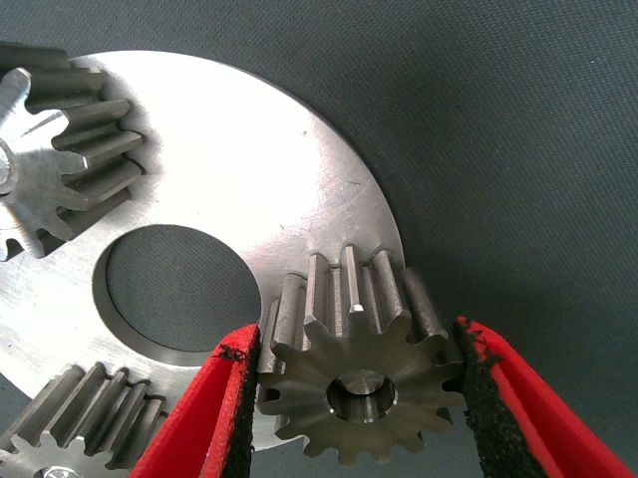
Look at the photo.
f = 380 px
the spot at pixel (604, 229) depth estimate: 11 centimeters
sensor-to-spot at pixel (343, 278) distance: 9 centimeters
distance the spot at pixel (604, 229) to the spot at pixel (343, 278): 8 centimeters
